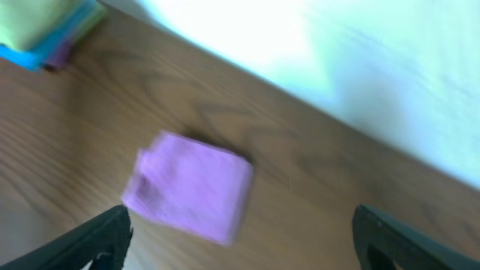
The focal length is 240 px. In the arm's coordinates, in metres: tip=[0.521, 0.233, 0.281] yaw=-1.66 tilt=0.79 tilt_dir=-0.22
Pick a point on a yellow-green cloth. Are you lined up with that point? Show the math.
Yellow-green cloth: at (31, 17)
Where the gripper would land if it went straight down: (214, 223)
Error right in the picture ≈ -0.275 m
Error up in the picture ≈ 0.275 m
Picture right, in the arm's axes = (cos(yaw), sin(yaw)) = (cos(-1.66), sin(-1.66)) = (-0.089, -0.996)
Picture up, in the arm's axes = (-sin(yaw), cos(yaw)) = (0.996, -0.089)
Move = error right × picture right + error up × picture up = -0.275 × (-0.089, -0.996) + 0.275 × (0.996, -0.089) = (0.298, 0.249) m
New position = tip + move = (0.521, 0.233) + (0.298, 0.249) = (0.819, 0.482) m
Length of the move = √(0.298² + 0.249²) = 0.388 m
Lined up (within 0.02 m)? 0.388 ≥ 0.02, so no
